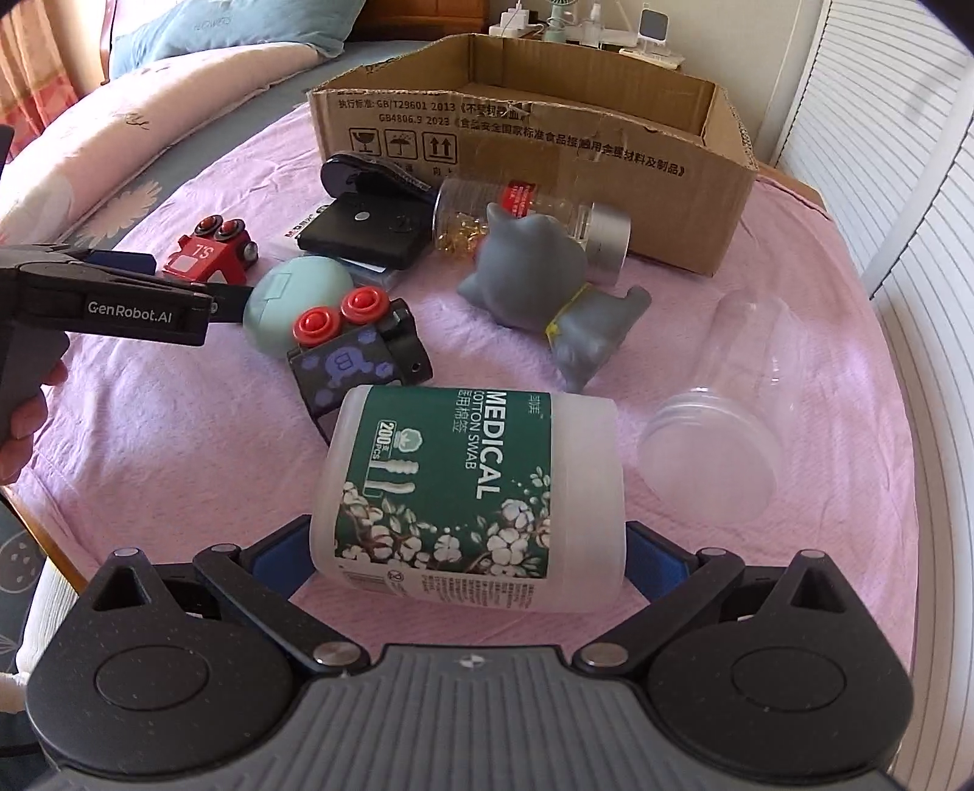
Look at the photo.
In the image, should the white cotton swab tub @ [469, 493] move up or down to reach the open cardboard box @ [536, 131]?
up
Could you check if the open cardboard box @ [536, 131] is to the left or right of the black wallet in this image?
right
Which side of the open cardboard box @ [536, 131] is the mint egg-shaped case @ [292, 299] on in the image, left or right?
left
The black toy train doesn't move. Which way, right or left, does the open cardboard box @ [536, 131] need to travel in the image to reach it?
left
